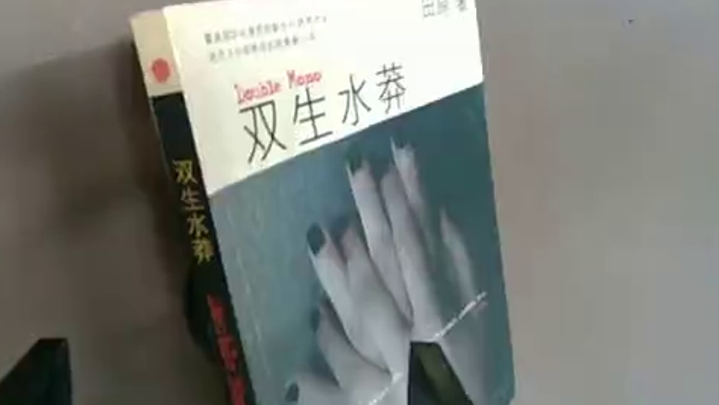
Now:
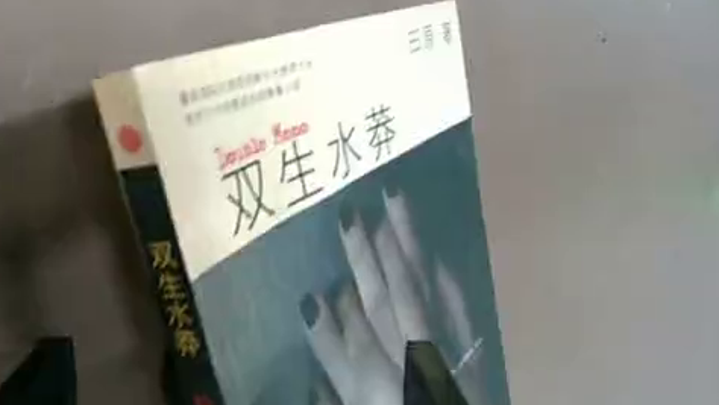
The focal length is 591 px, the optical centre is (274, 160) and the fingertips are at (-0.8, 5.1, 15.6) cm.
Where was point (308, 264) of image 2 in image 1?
[316, 198]
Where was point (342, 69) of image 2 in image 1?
[355, 26]
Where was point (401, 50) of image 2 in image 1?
[414, 14]
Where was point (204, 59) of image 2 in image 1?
[227, 6]
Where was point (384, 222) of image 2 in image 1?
[391, 170]
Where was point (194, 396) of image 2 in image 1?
[207, 296]
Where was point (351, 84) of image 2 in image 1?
[364, 40]
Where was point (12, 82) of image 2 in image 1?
[60, 26]
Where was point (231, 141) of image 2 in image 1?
[249, 80]
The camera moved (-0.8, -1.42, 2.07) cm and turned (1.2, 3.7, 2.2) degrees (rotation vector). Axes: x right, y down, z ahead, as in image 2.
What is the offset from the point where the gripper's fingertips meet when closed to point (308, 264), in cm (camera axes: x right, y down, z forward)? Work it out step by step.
Match in image 1: (316, 198)
Lens distortion: small
Without the rotation = (316, 198) rotated by (-1.2, -3.7, -2.2) degrees = (279, 209)
Parallax in y = 209 − 264 = -55 px
Pixels from centre = 209 − 160 = 49 px
Depth = (focal length × move down − pixels from centre × move ahead) ÷ parallax = (591 × (-1.42) − 49 × 2.07) ÷ (-55) = (-839.22 − 101.43) ÷ (-55) = -940.65 ÷ (-55) = 17.1 cm
Right of the camera = (x − centre x) × depth ÷ focal length = (308 − 274) × 17.1 ÷ 591 = 1.0 cm
Down from the camera = (y − centre y) × depth ÷ focal length = (264 − 160) × 17.1 ÷ 591 = 3.0 cm
Offset = (right, down, depth) − fingertips = (1.0, 3.0, 17.1) − (-0.8, 5.1, 15.6) = (1.8, -2.1, 1.5) cm
If I closed now, would that point be between the fingertips? no
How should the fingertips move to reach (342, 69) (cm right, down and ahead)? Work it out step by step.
Match in image 1: (355, 26)
Lens distortion: small
Without the rotation = (355, 26) rotated by (-1.2, -3.7, -2.2) degrees = (311, 38)
Parallax in x = 311 − 342 = -31 px
Pixels from centre = 311 − 274 = 37 px
Depth = (focal length × move right − pixels from centre × move ahead) ÷ parallax = (591 × (-0.8) − 37 × 2.07) ÷ (-31) = (-472.8 − 76.59) ÷ (-31) = -549.39 ÷ (-31) = 17.7 cm
Right of the camera = (x − centre x) × depth ÷ focal length = (342 − 274) × 17.7 ÷ 591 = 2.0 cm
Down from the camera = (y − centre y) × depth ÷ focal length = (69 − 160) × 17.7 ÷ 591 = -2.7 cm
Offset = (right, down, depth) − fingertips = (2.0, -2.7, 17.7) − (-0.8, 5.1, 15.6) = (2.8, -7.8, 2.1) cm
If I closed now, would that point be between the fingertips? no
